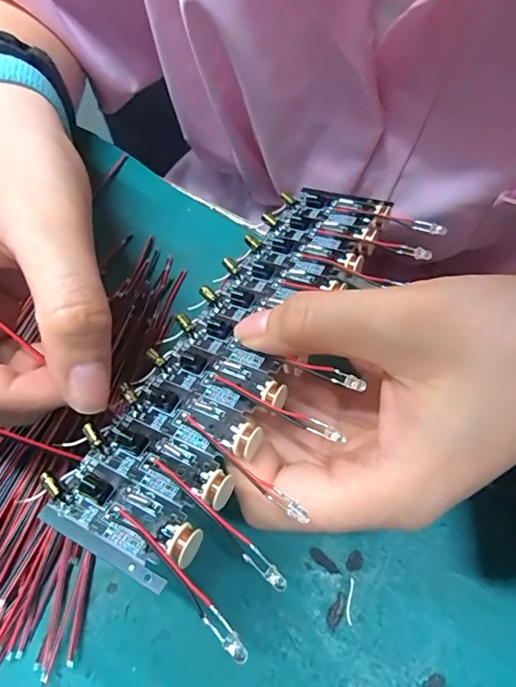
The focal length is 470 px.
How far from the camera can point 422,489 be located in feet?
0.377

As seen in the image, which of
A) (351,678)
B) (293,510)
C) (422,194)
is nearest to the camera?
(293,510)

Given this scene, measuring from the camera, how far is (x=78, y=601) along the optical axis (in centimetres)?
16.4

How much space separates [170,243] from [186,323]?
0.091 m

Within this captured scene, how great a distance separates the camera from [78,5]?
0.813ft

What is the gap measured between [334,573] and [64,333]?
124 millimetres

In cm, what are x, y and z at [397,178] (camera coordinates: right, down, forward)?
(6.4, -7.6, 21.4)

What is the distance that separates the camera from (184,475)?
128mm

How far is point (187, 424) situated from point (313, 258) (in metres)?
0.082

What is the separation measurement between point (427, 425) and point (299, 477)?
0.121 feet

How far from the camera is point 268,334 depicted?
142 millimetres

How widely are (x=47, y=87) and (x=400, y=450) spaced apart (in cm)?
17.4

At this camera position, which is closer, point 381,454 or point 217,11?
point 381,454

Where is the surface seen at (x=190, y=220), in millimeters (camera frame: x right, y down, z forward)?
(-36, -66, 249)

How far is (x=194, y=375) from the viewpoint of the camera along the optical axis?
14.9 centimetres

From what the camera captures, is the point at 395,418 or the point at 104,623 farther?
the point at 104,623

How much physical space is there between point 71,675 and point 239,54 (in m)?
0.238

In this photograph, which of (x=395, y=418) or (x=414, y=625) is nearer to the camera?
(x=395, y=418)

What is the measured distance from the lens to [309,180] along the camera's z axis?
239 millimetres

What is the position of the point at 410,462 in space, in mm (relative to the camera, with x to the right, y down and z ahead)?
(38, 30, 116)

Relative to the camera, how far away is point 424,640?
0.517ft

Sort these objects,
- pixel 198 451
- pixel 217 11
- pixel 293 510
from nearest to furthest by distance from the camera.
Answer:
pixel 293 510 → pixel 198 451 → pixel 217 11

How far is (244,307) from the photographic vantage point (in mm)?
167
